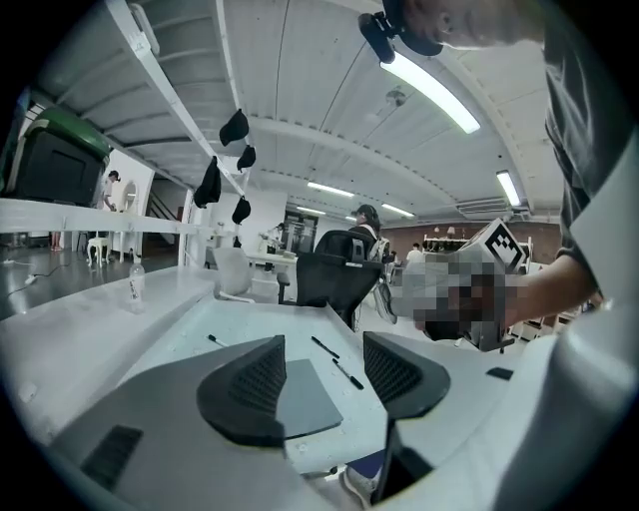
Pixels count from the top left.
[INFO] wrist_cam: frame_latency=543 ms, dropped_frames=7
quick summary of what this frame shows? A fisheye gripper view of a white table with pens and a flat grey item on it, in a bright workspace with chairs, people and dark items hanging from a frame.
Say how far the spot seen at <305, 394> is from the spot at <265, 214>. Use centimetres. 500.9 centimetres
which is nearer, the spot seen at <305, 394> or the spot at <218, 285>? the spot seen at <305, 394>
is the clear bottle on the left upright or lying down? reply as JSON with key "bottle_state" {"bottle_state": "upright"}
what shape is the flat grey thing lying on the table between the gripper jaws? Roughly rectangular
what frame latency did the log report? 543 ms
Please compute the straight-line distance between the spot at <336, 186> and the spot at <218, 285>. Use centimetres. 415.4 centimetres
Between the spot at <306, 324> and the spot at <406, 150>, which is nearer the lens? the spot at <306, 324>
